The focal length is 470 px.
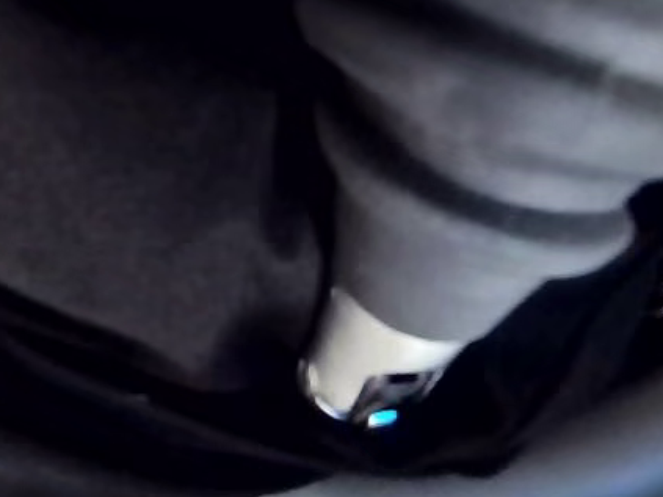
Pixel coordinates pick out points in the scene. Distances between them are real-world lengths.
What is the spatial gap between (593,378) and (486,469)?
3.1 centimetres

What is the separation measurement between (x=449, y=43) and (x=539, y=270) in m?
0.03

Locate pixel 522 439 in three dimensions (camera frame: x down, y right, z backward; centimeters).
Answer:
(4.0, 4.0, -10.3)

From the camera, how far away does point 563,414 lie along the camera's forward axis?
0.360ft

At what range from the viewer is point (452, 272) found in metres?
0.06

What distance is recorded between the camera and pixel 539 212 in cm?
5.8

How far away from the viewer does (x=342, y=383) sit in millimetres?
82

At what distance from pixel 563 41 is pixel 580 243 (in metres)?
0.02

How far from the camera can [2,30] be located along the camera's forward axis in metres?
0.07

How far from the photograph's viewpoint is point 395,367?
0.249ft

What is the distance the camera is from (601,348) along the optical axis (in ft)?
0.34

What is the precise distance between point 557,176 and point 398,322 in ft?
0.10

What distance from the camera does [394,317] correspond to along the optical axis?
70 millimetres

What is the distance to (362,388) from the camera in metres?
0.08

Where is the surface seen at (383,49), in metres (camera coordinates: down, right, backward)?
(-0.023, 0.006, -0.053)

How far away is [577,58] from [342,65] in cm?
2.6

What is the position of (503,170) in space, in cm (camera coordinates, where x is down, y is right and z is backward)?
(-0.9, 1.9, -5.4)
